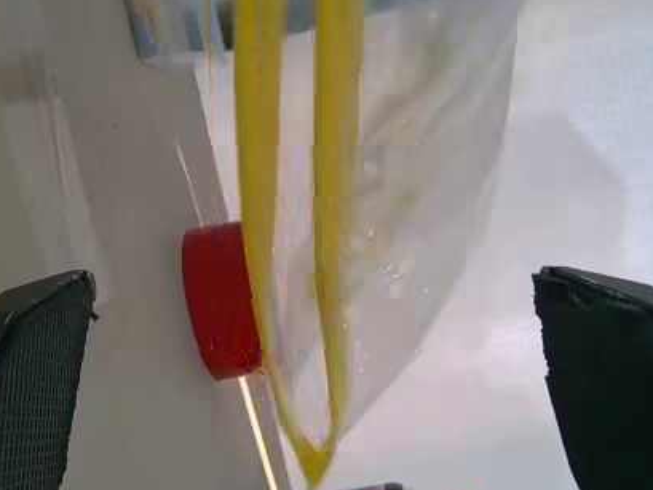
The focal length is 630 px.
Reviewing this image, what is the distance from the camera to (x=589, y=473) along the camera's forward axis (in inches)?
3.50

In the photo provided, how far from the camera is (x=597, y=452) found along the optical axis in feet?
0.286

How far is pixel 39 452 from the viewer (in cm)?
7.4

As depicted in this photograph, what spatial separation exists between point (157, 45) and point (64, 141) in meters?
0.188

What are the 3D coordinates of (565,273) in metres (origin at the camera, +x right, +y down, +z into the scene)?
(0.036, 0.004, 0.099)

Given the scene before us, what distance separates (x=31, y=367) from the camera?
0.073m

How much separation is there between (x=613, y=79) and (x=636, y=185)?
0.128 meters

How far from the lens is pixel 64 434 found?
85mm

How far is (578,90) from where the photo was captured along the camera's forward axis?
771mm

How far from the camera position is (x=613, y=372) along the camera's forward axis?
0.084m

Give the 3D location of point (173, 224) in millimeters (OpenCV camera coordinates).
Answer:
(-100, -13, 404)

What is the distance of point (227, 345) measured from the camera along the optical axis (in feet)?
1.323

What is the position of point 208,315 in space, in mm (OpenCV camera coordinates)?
(-75, 45, 396)

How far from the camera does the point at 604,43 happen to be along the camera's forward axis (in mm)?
765
